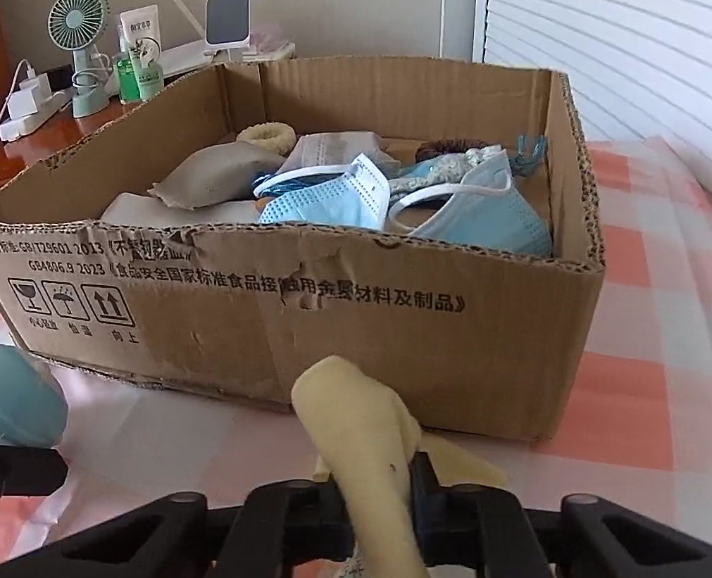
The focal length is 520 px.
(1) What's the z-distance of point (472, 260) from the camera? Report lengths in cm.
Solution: 13.0 cm
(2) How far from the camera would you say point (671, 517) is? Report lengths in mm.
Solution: 141 mm
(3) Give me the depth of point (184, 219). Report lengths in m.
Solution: 0.258 m
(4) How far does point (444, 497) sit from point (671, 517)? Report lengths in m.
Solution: 0.107 m
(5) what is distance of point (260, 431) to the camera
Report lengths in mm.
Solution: 190 mm
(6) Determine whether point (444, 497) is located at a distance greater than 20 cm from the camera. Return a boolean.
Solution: False
